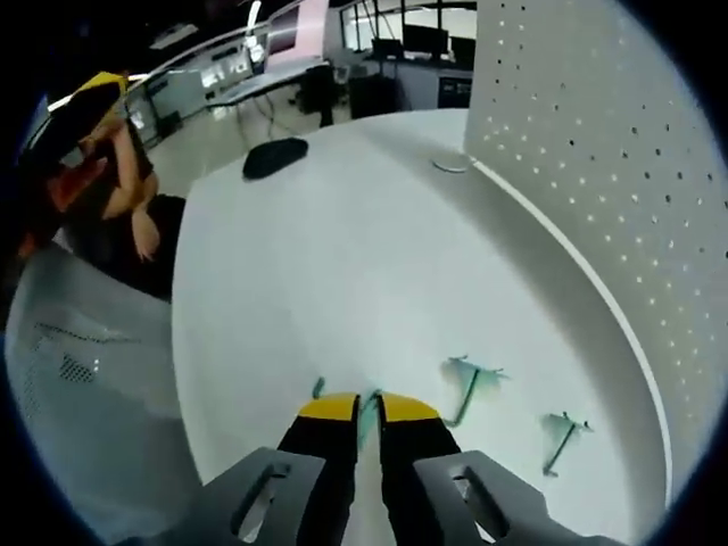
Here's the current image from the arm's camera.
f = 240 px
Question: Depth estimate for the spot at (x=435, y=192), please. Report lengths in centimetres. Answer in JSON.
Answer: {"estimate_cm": 23.9}

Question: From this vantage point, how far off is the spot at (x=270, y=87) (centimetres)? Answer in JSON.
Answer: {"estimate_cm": 35.2}

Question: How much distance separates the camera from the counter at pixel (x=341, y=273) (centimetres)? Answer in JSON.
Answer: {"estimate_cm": 18.8}

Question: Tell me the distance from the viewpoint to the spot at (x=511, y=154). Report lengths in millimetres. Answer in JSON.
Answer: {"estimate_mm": 208}

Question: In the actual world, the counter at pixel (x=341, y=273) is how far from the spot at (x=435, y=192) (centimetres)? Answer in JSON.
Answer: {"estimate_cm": 13.8}

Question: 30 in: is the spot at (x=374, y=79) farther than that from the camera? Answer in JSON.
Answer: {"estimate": true}

